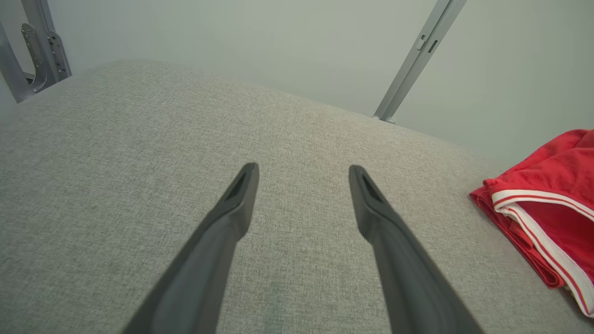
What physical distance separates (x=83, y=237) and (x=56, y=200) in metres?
0.041

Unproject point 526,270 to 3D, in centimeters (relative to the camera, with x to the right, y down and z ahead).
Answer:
(24.6, 11.7, 22.8)

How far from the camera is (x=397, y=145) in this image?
0.343m

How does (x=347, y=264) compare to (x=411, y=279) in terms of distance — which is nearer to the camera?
(x=411, y=279)

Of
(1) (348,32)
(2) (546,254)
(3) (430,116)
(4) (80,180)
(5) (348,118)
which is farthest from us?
(3) (430,116)

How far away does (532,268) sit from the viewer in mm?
233

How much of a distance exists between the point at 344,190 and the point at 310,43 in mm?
478

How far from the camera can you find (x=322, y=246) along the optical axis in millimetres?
187

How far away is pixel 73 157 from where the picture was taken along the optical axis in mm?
183

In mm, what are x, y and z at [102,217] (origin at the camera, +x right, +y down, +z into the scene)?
(-137, 39, 156)

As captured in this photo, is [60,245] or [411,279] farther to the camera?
[60,245]

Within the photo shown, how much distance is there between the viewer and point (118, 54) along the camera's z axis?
58.1 cm

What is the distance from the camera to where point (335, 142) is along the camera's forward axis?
0.301m

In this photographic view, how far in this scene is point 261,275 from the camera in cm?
16.0

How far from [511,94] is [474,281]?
0.730 m

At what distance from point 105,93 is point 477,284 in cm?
43.6

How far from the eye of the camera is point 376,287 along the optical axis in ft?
0.577

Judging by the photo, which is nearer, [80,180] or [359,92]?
[80,180]

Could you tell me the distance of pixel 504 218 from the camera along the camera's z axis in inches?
10.47

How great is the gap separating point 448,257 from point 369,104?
558mm

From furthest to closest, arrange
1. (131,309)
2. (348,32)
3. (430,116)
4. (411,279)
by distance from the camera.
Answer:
(430,116) > (348,32) > (131,309) > (411,279)

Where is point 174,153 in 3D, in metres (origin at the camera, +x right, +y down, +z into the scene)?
(-0.115, -0.008, 0.214)
